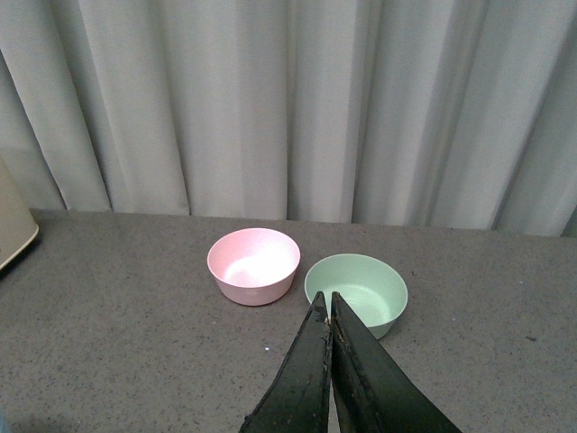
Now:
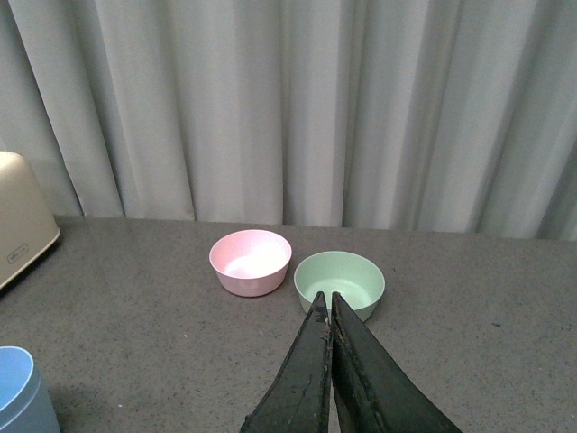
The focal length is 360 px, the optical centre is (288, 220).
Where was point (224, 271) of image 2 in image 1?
[224, 276]
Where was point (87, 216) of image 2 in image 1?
[69, 209]
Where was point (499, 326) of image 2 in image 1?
[534, 340]
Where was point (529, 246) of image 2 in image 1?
[557, 246]
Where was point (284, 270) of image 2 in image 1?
[292, 275]
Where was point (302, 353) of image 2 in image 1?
on the gripper
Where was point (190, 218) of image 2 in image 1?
[185, 213]
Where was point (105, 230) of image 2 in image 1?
[90, 226]
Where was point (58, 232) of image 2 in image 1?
[36, 229]
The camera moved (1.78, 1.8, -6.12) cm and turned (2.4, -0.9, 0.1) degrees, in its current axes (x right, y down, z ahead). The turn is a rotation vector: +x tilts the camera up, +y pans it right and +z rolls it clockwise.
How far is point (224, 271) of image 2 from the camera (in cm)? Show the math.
Match in image 1: (224, 276)
Lens distortion: small
With the camera's turn undone = (224, 276) rotated by (-2.4, 0.9, -0.1) degrees = (229, 291)
Parallax in y = 291 - 271 = 20 px
Pixels from centre = 291 - 220 = 71 px
Depth = (focal length * move down - pixels from centre * move ahead) / parallax = (360 * 1.8 - 71 * (-6.12)) / 20 = (648 - (-434.52)) / 20 = 1082.52 / 20 = 54.1 cm
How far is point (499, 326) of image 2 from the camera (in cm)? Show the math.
Match in image 1: (534, 340)
Lens distortion: small
With the camera's turn undone = (534, 340) rotated by (-2.4, 0.9, -0.1) degrees = (546, 358)
Parallax in x = 546 - 499 = 47 px
Pixels from centre = 546 - 288 = 258 px
Depth = (focal length * move right - pixels from centre * move ahead) / parallax = (360 * 1.78 - 258 * (-6.12)) / 47 = (640.8 - (-1578.96)) / 47 = 2219.76 / 47 = 47.2 cm
